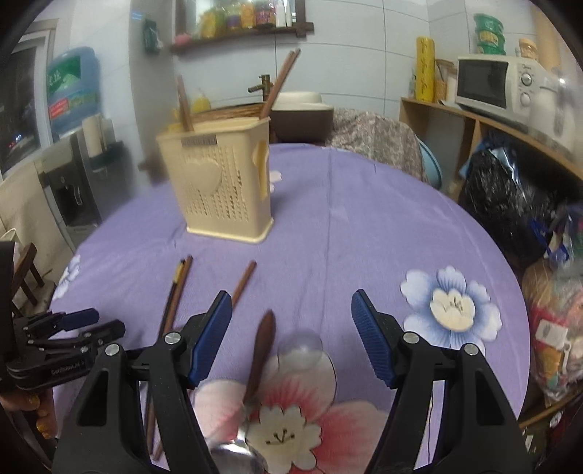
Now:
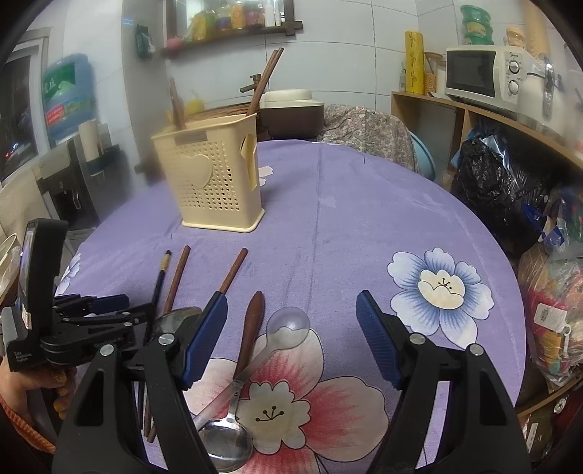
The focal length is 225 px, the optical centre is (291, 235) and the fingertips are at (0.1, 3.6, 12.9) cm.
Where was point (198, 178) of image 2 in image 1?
[205, 184]
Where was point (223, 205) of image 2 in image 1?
[231, 214]
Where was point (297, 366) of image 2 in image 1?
[309, 389]
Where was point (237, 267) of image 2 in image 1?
[246, 282]
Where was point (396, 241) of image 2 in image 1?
[407, 258]
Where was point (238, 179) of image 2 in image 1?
[248, 187]
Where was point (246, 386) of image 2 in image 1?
[257, 409]
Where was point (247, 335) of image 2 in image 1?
[258, 358]
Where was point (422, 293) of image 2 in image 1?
[434, 314]
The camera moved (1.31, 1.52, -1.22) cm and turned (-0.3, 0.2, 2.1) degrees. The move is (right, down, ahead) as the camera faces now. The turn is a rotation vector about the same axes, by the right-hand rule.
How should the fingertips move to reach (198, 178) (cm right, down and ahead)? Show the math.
Match in image 1: (205, 184)
Lens distortion: small
Without the rotation = (205, 184) rotated by (0.3, -0.2, -2.1) degrees = (202, 186)
Shift in y = 186 − 178 = 8 px, too small to triangulate
Depth ≈ 27.1 cm
Right of the camera ≈ -12.3 cm
Down from the camera ≈ -7.6 cm
From the fingertips = (right, down, depth) − fingertips = (-12.3, -7.6, 27.1) − (0.1, 3.6, 12.9) = (-12.4, -11.2, 14.2) cm
Between the fingers? no
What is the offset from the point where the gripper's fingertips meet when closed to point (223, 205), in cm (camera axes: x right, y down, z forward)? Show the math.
Match in image 1: (231, 214)
Lens distortion: too large to triangulate
Depth ≈ 29.3 cm
Right of the camera ≈ -9.2 cm
Down from the camera ≈ -4.1 cm
From the fingertips = (right, down, depth) − fingertips = (-9.2, -4.1, 29.3) − (0.1, 3.6, 12.9) = (-9.3, -7.7, 16.4) cm
Between the fingers? no
